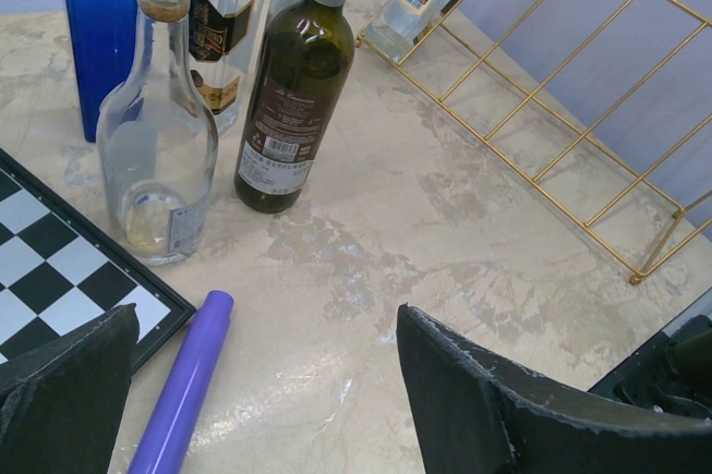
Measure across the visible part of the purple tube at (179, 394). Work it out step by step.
Physical span: about 3.2 cm
Endpoints: (162, 388), (203, 404)
Span in pixels = sqrt((203 - 162)^2 + (404 - 388)^2) = 44 px
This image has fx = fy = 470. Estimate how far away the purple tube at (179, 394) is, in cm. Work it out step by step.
Distance = focal length * physical span / span in pixels = 470 * 3.2 / 44 = 34.2 cm
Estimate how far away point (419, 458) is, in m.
0.391
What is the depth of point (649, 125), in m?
0.711
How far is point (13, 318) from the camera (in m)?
0.353
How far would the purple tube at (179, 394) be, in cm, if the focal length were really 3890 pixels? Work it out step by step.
Distance = focal length * physical span / span in pixels = 3890 * 3.2 / 44 = 282.9 cm
